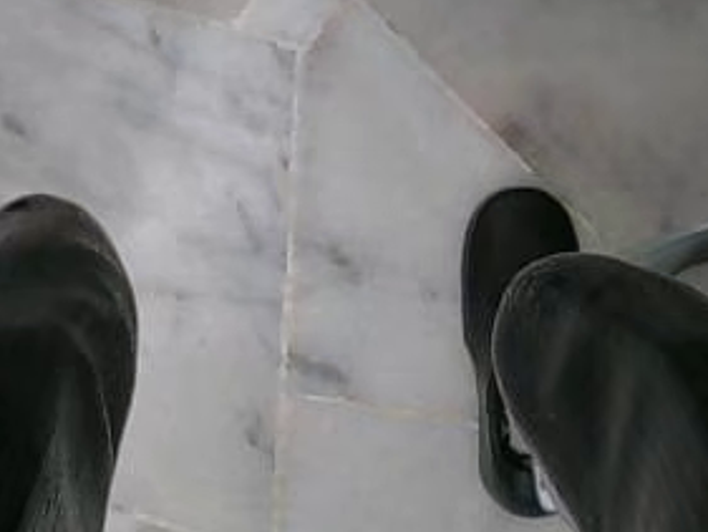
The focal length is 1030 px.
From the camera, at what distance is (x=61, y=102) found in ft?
2.201

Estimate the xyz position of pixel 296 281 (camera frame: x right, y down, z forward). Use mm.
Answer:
(-39, 10, 674)

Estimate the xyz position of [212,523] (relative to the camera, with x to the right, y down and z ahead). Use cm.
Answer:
(-9.5, 17.2, 68.5)

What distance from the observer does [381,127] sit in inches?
26.25

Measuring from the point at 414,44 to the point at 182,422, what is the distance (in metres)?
0.292

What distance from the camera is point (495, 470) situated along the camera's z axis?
662mm

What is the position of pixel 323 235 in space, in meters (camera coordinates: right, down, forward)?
(-0.021, -0.020, 0.672)

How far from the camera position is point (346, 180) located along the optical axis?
2.196 feet

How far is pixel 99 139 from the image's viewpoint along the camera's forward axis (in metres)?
0.672

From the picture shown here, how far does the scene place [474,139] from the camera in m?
0.666

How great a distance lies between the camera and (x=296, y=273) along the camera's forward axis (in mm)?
674

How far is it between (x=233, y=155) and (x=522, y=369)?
57.2 centimetres

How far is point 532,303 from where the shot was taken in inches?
4.37

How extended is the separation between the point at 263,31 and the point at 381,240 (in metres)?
0.157

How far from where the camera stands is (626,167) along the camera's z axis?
666 millimetres
